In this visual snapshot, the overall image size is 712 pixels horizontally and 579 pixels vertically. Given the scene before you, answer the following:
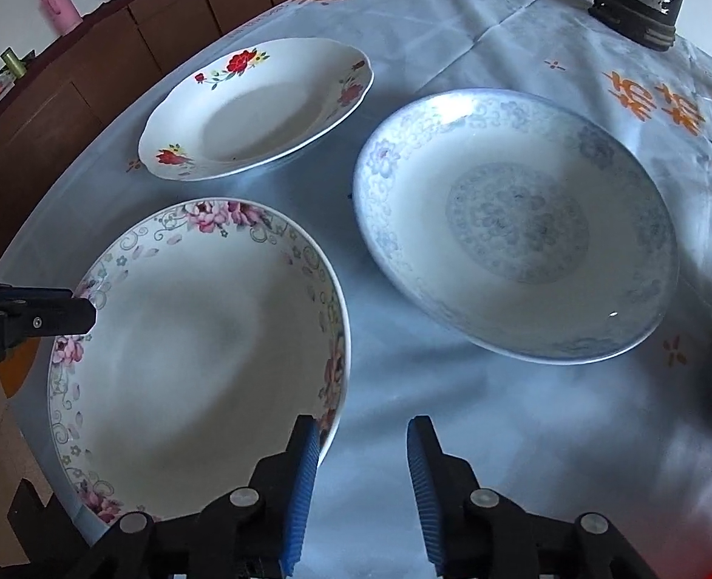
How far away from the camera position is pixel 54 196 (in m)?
0.283

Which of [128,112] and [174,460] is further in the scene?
[128,112]

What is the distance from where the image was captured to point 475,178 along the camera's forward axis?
20.7 centimetres

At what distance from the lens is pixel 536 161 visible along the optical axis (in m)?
0.207

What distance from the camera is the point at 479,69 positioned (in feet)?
0.895

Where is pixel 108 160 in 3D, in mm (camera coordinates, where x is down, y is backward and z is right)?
(-131, -286, -236)

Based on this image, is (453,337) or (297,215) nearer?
(453,337)

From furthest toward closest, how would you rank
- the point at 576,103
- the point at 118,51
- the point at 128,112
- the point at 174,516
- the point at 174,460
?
the point at 118,51
the point at 128,112
the point at 576,103
the point at 174,460
the point at 174,516

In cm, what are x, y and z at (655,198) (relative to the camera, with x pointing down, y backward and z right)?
(-5.9, -16.0, 17.2)

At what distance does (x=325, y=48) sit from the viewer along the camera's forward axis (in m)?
0.265

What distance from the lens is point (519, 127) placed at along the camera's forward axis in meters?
0.210

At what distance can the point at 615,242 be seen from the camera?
17.4cm

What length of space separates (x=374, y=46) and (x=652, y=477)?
0.396 meters

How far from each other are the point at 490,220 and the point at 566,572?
0.175 meters

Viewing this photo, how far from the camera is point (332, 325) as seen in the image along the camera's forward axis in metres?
0.154

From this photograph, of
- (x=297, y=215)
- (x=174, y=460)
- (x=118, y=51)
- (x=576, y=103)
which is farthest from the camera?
(x=118, y=51)

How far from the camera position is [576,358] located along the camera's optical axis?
127 mm

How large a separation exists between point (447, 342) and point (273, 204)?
132 millimetres

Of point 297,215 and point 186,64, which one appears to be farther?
point 186,64

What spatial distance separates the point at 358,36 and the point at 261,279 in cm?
29.5

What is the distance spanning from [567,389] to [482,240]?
0.288 ft

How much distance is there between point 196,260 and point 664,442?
0.274 m

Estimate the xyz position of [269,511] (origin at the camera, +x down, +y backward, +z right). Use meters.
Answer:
(0.048, -0.069, -0.019)
